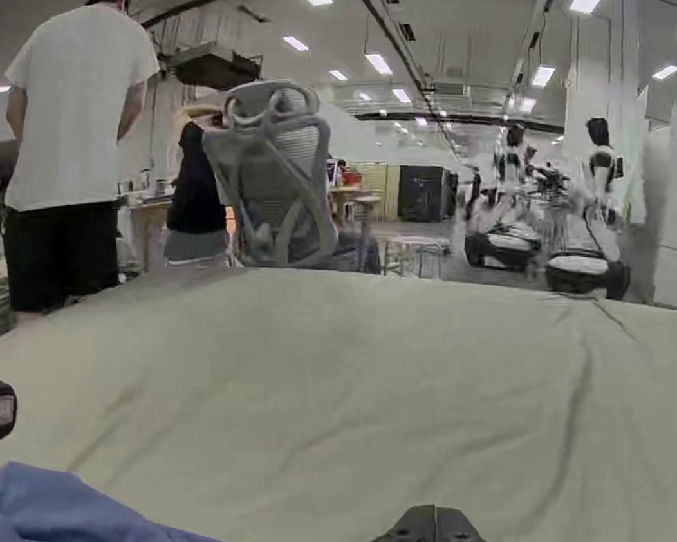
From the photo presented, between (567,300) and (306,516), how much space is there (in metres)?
0.925

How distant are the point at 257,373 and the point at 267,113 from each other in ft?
3.188

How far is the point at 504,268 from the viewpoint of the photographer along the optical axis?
11.449ft

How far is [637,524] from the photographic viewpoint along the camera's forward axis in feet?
0.618

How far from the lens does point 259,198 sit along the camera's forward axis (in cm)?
142.5

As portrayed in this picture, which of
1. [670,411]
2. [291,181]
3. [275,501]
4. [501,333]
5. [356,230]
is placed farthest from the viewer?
[356,230]

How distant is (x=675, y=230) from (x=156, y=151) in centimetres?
844.5

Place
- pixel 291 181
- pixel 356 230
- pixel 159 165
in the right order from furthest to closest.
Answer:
pixel 159 165
pixel 356 230
pixel 291 181

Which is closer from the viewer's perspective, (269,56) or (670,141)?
(670,141)

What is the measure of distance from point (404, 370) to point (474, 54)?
8.581m

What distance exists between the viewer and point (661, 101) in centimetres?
480.2

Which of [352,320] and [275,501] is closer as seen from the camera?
[275,501]

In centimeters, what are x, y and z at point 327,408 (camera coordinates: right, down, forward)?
(-1.8, 16.8, 43.7)

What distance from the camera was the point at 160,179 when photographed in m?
2.885

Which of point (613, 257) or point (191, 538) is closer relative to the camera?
point (191, 538)

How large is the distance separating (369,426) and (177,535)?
0.789ft

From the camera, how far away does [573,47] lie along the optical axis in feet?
14.851

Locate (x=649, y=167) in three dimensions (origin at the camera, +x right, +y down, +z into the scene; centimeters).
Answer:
(274.9, -116.5, 250.6)

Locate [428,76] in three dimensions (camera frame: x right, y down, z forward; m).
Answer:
(1.725, -4.476, 7.539)

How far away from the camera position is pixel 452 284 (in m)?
1.032

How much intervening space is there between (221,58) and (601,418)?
24.125ft

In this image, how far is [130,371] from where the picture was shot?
1.835ft

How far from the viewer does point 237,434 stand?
39.2 cm
